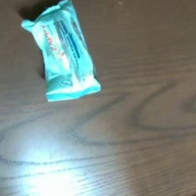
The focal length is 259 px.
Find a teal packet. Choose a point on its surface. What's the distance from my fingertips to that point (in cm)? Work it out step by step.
Where the fingertips would meet: at (82, 179), depth ≈ 9.5 cm
Teal packet: at (61, 50), depth ≈ 30.4 cm
Ahead = object depth − fingertip depth = 30.4 − 9.5 = 20.9 cm
Right of the fingertips ≈ -2.6 cm
Down from the fingertips ≈ -7.8 cm
Total distance = √(ahead² + right² + down²) = √(20.9² + (-2.6)² + (-7.8)²) = 22.5 cm
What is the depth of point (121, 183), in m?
0.39
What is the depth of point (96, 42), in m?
0.36
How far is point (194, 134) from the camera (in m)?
0.42
